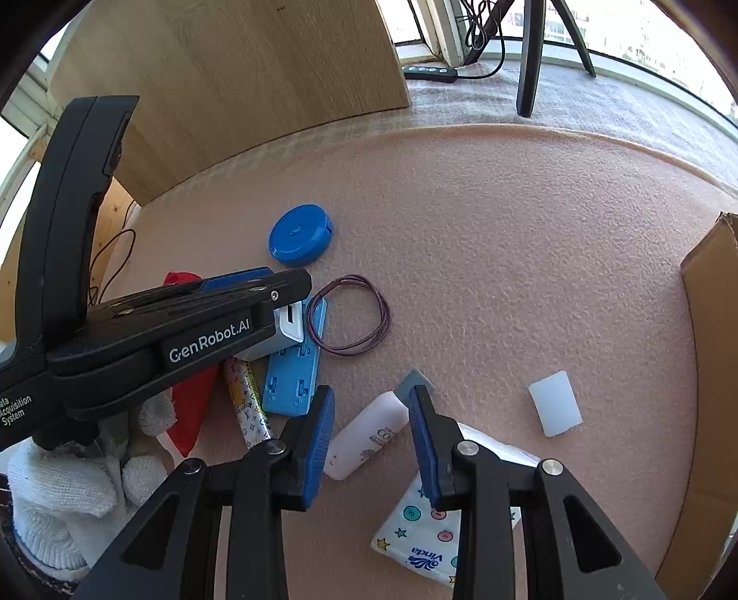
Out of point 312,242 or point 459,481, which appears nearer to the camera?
point 459,481

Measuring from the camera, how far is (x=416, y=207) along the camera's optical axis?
181mm

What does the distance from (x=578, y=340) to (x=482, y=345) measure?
5.6cm

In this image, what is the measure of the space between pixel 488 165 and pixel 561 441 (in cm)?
18.5

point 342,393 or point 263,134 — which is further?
point 263,134

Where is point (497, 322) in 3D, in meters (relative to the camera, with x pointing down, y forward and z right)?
(0.001, 0.142, 0.068)

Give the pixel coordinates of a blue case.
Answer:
(293, 374)

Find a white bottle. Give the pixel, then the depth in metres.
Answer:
(365,439), 0.130 metres

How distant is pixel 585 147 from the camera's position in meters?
0.149

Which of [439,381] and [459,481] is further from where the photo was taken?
[439,381]

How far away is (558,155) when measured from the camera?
156 millimetres

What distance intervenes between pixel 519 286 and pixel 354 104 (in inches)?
9.53

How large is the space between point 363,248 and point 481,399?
0.389 ft

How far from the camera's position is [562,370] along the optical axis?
12.3 cm

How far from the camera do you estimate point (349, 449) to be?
131mm

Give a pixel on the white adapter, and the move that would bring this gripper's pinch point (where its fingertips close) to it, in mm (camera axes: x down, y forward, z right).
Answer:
(291, 326), offset (-33, 32, -47)

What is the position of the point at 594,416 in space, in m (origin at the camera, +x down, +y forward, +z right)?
(0.050, 0.109, 0.117)

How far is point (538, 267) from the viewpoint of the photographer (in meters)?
0.142

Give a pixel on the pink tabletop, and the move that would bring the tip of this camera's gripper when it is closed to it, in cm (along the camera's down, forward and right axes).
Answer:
[508,240], offset (-8.5, 2.4, 8.2)

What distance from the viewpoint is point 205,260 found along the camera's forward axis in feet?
0.813

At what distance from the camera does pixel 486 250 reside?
15.6 centimetres
